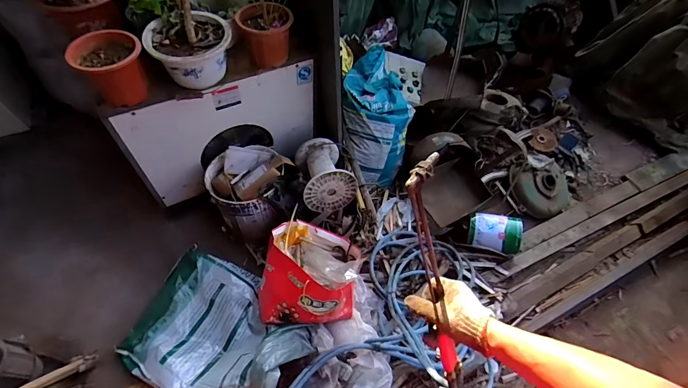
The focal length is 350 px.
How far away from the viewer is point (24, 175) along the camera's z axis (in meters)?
1.82

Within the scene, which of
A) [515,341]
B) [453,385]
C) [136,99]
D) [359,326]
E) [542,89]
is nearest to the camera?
[515,341]

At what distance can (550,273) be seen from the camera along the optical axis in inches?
64.52

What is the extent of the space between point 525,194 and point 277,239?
1242 mm

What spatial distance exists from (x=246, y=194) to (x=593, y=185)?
1.90 m

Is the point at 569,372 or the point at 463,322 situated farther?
the point at 463,322

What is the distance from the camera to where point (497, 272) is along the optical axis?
1.56 meters

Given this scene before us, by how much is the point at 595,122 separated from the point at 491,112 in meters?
0.98

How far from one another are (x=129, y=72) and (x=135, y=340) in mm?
909

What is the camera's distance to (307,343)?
1.20m

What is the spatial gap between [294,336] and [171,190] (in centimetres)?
79.1

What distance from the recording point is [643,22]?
2.08 metres

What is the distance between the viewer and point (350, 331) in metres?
1.30

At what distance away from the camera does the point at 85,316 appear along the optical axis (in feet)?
4.46

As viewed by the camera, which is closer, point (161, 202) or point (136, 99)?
point (136, 99)

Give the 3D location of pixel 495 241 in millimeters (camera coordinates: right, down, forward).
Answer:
(662, 207, 1550)

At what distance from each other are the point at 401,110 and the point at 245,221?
823 mm

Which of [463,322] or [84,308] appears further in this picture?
[84,308]

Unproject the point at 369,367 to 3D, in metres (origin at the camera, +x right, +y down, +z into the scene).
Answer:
(0.093, 0.623, 1.277)

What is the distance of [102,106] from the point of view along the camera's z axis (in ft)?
3.61

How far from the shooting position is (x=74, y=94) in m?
1.95

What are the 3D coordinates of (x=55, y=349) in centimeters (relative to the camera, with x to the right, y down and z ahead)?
(-102.1, 55.0, 125.3)

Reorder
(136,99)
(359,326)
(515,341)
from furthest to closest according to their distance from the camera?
(359,326)
(136,99)
(515,341)
